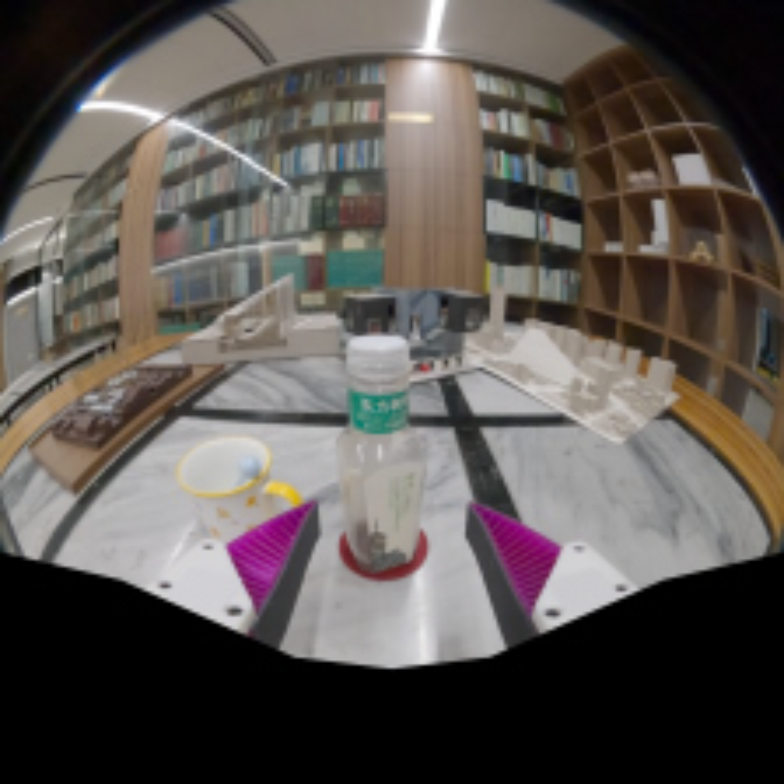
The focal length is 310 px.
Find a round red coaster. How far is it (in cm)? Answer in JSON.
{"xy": [397, 572], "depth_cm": 25.1}
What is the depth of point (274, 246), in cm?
210.6
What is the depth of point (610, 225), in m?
1.870
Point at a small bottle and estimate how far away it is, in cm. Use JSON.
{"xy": [379, 460], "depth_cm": 19.4}
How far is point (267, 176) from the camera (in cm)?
185.2
